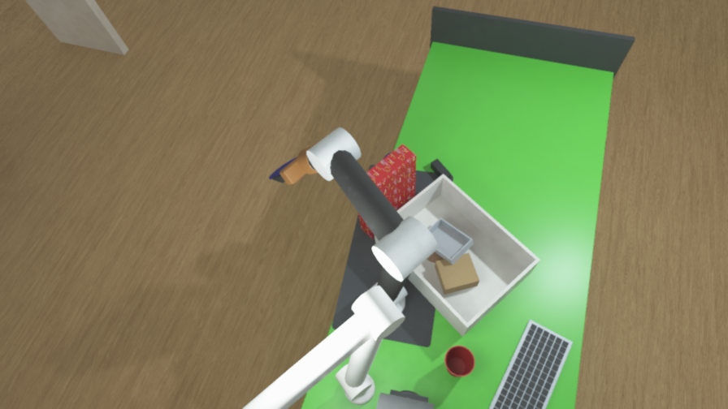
what is distance of the cup at column 459, row 361 to the camera
Reply in plain English. -> 134 cm.
what is distance of the tray at column 450, row 240 to the camera
Reply in plain English. -> 148 cm.
what is distance of the box at column 457, row 274 to the camera
Reply in plain English. -> 141 cm.
what is distance of the point at column 589, row 363 to the camera
Reply in plain English. -> 213 cm.
what is distance of the block at column 439, row 169 to the camera
Reply in plain English. -> 161 cm.
